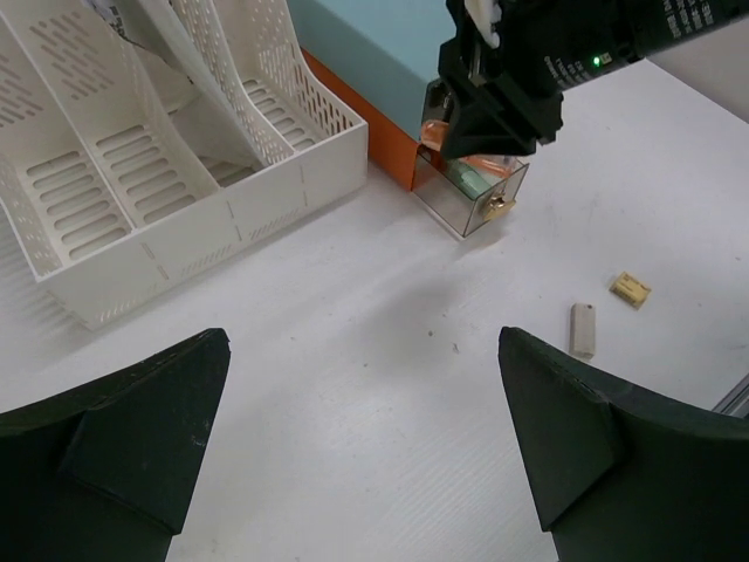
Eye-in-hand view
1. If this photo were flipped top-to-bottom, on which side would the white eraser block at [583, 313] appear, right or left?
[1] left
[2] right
2
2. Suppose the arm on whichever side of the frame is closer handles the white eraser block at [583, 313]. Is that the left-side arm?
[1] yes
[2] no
2
